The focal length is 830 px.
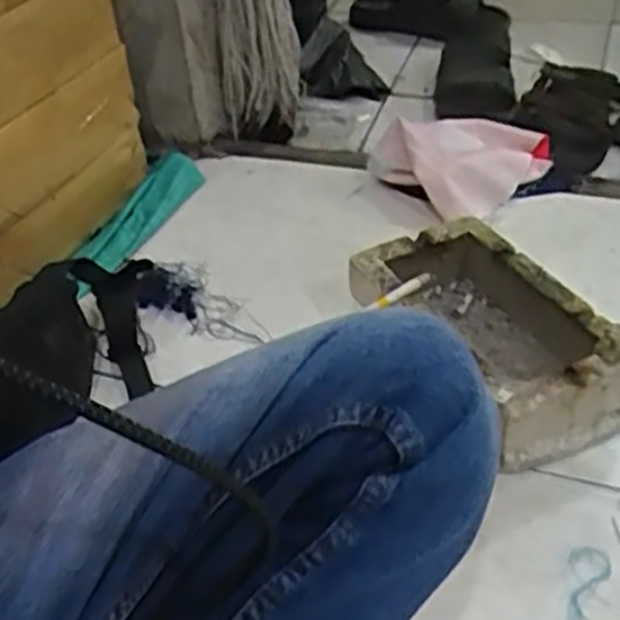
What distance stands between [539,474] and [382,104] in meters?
0.744

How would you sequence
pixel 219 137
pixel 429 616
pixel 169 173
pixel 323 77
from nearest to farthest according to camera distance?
pixel 429 616 → pixel 169 173 → pixel 219 137 → pixel 323 77

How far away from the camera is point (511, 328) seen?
28.31 inches

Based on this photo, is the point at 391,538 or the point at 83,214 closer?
the point at 391,538

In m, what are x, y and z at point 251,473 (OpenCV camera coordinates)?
(-0.026, 0.073, 0.371)

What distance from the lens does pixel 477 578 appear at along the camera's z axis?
0.566 meters

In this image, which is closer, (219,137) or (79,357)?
(79,357)

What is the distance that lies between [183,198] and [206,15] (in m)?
0.213

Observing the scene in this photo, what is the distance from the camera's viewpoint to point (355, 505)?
1.192ft

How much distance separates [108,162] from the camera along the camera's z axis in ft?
2.850

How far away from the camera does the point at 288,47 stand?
39.67 inches

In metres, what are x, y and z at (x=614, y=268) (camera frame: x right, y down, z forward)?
(0.294, -0.040, 0.835)

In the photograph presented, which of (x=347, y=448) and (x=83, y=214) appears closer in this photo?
(x=347, y=448)

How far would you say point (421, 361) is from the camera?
38.2cm

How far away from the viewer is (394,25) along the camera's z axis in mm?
1378

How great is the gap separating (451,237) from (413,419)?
1.353ft

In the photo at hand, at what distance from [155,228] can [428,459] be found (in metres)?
0.577

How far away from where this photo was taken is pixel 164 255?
843 millimetres

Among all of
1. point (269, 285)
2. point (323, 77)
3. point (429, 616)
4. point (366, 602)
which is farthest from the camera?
point (323, 77)

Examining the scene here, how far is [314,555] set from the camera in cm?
36.4

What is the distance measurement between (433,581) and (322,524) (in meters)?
0.065

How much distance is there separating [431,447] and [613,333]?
31.5 centimetres

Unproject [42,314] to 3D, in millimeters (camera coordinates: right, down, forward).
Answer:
(-234, 4, 714)
